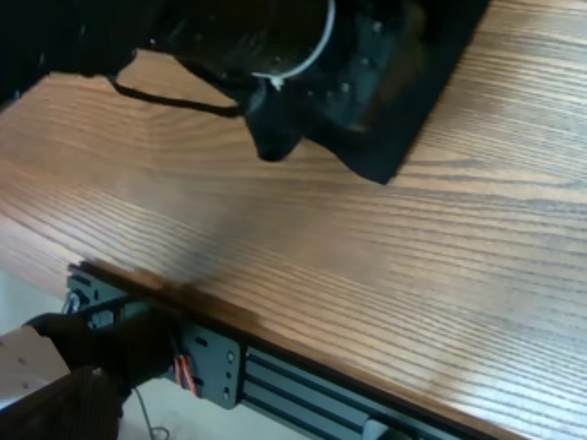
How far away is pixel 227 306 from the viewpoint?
570 millimetres

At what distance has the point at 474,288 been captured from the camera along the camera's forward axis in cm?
41.8

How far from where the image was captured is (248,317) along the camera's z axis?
55.6cm

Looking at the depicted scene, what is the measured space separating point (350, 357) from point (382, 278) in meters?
0.080

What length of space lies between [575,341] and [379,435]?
0.565ft

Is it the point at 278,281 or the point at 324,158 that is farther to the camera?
the point at 278,281

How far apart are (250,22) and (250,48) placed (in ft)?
0.042

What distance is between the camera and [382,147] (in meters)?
0.424

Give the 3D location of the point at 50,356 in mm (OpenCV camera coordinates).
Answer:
(-170, 96, 445)

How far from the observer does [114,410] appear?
0.341 feet

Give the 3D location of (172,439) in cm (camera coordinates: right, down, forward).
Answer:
(-34.8, 65.0, 181.5)

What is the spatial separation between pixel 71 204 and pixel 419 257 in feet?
1.393

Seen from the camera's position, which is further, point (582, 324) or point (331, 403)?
point (331, 403)

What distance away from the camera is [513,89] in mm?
377

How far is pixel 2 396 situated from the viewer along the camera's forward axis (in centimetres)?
38.7

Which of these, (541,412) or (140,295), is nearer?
(541,412)

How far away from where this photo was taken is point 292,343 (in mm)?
530

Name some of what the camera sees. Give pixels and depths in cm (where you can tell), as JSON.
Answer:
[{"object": "shirt", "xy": [425, 41]}, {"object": "black rail", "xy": [303, 405], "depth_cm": 51.1}]
